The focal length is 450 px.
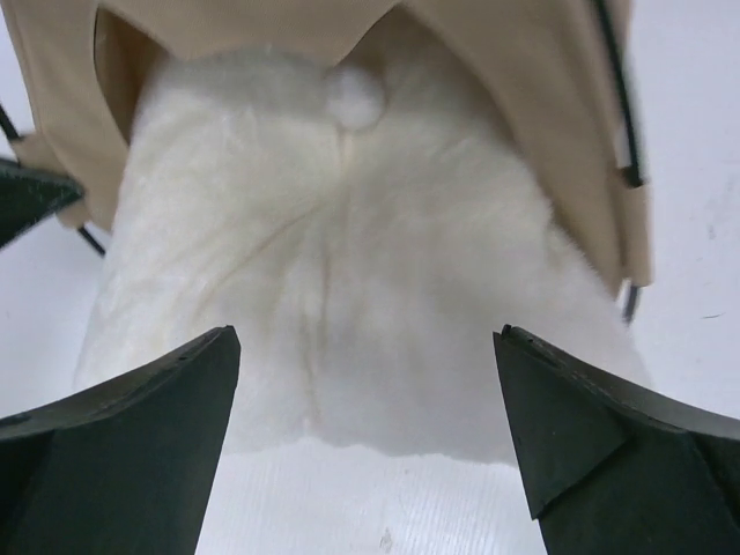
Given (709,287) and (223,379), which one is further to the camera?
(709,287)

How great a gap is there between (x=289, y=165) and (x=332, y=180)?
1.09 inches

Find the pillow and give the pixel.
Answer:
(334, 267)

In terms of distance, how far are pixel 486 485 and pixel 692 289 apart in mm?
225

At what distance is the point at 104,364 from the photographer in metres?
0.24

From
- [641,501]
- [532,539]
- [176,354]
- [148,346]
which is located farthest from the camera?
[532,539]

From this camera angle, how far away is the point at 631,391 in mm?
90

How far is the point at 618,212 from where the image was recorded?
0.21 meters

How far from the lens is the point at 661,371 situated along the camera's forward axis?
1.144 feet

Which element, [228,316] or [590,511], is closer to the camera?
[590,511]

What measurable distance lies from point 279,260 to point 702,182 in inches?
13.65

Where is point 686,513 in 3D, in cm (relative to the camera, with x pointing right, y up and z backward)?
(4.4, -3.2, -6.3)

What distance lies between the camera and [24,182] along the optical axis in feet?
0.83

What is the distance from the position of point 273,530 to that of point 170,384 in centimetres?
34.4

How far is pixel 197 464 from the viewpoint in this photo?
0.11m

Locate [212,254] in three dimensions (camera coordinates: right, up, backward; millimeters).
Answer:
(-90, 16, -254)

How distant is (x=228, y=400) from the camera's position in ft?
0.46

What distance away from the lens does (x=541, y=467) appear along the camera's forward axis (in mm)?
111
